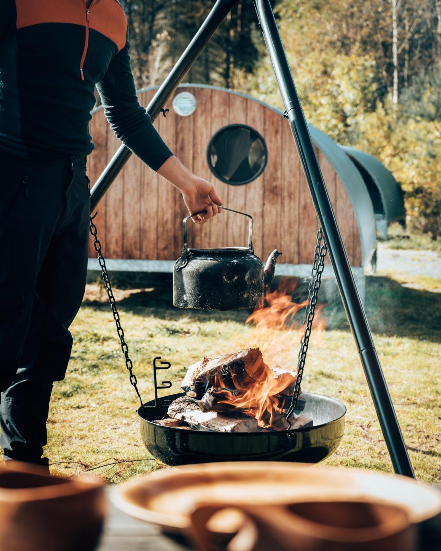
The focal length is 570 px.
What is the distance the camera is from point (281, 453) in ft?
7.29

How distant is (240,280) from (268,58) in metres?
27.3

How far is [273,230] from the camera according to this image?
810cm

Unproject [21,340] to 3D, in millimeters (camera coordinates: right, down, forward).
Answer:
(-699, 229, 2002)

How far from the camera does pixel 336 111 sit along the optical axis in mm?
23875

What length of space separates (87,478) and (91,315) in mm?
7415

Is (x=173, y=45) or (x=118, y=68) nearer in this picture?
(x=118, y=68)

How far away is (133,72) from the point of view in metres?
26.7

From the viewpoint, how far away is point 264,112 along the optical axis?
7.98 metres

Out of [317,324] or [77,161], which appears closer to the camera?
[77,161]

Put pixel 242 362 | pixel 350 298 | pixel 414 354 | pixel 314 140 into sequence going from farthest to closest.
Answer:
pixel 314 140
pixel 414 354
pixel 242 362
pixel 350 298

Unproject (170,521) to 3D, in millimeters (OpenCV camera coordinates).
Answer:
(-48, 238, 548)

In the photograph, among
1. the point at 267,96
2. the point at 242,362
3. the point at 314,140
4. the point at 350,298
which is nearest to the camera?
the point at 350,298

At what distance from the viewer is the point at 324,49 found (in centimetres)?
2769

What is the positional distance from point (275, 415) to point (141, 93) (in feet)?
20.9

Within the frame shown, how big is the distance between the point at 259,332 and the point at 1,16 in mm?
2126

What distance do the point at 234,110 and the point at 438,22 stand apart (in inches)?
880

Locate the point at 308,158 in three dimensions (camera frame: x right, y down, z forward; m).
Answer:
(0.31, -0.41, 1.97)

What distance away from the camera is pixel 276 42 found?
220cm

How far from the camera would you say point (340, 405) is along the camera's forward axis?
2.72 m

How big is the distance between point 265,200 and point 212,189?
5746 millimetres

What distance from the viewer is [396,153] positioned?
20.1 metres

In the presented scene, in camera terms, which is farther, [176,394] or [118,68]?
[176,394]
